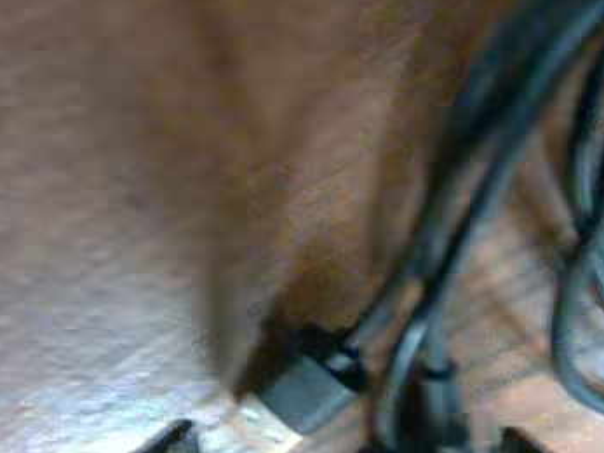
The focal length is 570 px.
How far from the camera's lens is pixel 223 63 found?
8.6cm

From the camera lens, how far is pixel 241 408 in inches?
4.27

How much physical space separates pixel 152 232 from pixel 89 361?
0.092ft

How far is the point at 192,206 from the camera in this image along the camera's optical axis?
0.093 m

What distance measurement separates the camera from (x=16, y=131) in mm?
89

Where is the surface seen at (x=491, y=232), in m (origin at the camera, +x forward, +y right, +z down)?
(0.097, 0.033, 0.001)

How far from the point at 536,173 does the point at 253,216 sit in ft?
0.159

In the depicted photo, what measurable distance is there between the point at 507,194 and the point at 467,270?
0.015m

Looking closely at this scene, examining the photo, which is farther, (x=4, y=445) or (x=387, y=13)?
(x=4, y=445)

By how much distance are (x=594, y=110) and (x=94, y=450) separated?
0.359 ft

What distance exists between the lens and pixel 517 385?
10.9 centimetres

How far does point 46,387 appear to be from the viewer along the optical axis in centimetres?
10.5

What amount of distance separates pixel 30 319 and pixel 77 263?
0.014 meters

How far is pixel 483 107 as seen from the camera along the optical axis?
89 mm

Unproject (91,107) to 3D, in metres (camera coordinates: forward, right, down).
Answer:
(0.088, -0.031, -0.017)

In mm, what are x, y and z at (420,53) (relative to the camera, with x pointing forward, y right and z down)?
(86, 18, -26)

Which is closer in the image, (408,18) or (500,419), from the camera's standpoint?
(408,18)

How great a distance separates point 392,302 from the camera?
9.9 centimetres

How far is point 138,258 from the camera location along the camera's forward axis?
0.317ft
